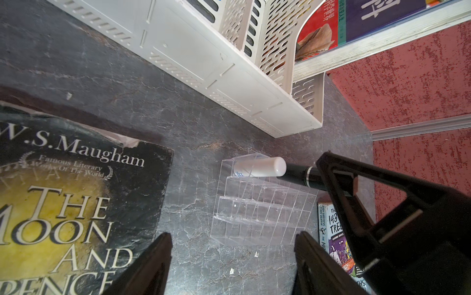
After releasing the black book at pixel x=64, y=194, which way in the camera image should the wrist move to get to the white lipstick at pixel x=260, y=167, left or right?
Right
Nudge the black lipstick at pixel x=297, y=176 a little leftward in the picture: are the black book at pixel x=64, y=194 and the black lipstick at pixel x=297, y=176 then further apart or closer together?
Closer together
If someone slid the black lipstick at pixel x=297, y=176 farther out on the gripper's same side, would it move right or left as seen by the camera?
Right
